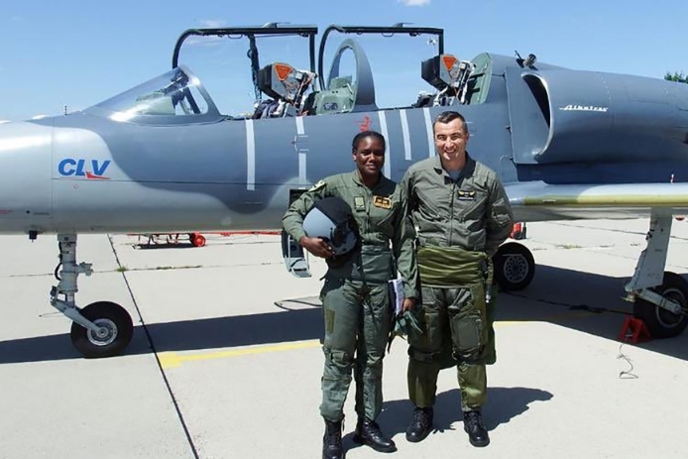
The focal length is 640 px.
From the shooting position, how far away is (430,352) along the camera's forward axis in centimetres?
371

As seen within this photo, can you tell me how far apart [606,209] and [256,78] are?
3.59 metres

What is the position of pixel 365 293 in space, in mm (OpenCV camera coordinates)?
(116, 348, 3440)

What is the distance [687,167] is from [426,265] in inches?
199

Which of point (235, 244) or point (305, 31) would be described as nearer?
point (305, 31)

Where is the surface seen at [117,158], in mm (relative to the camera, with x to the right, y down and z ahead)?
(-1785, -563, 5023)

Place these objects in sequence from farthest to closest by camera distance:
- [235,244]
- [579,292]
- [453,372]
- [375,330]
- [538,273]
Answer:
[235,244], [538,273], [579,292], [453,372], [375,330]

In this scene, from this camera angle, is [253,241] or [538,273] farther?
[253,241]

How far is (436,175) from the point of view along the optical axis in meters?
3.69

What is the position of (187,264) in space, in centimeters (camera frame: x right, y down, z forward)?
(-262, 58, 1070)

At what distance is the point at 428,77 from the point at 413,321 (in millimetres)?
4215

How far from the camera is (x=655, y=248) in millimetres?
5803

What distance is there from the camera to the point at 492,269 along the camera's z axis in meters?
3.78

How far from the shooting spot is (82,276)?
9065 millimetres

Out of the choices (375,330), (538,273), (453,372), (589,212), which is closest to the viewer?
(375,330)

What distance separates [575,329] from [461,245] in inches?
129

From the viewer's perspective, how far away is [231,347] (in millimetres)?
5645

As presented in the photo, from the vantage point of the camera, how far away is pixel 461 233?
11.8 ft

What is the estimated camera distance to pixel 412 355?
12.4ft

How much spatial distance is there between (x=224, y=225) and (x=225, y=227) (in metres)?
0.02

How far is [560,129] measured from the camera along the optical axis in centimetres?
639

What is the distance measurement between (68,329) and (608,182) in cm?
575
